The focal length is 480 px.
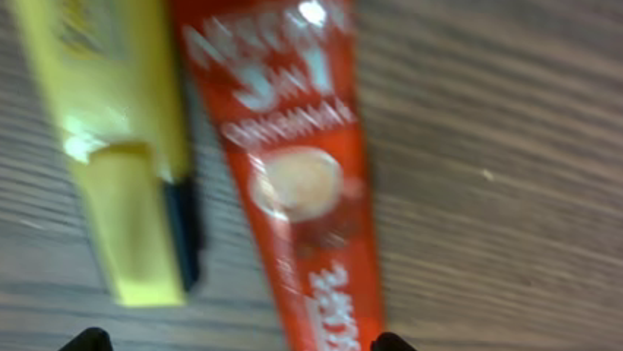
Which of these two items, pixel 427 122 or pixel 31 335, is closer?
pixel 427 122

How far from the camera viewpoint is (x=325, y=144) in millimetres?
97

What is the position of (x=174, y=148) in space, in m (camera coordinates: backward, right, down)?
(-0.093, -0.028, -0.005)

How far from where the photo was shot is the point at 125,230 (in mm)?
95

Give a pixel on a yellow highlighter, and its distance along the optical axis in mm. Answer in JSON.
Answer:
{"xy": [98, 110], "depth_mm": 83}

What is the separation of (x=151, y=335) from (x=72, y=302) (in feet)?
0.08

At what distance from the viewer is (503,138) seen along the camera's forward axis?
0.11 metres

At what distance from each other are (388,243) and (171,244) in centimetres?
5.6

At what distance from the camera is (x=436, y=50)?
0.329ft

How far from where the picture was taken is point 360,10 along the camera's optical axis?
0.09m

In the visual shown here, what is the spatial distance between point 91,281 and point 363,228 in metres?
0.07

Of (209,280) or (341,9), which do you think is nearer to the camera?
(341,9)

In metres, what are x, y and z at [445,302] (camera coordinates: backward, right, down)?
(-0.140, 0.037, 0.036)

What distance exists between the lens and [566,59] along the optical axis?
10.5 centimetres

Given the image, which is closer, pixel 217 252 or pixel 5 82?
pixel 5 82

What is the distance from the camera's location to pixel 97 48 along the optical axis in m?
0.08

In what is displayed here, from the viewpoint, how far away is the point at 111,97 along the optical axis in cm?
8.2
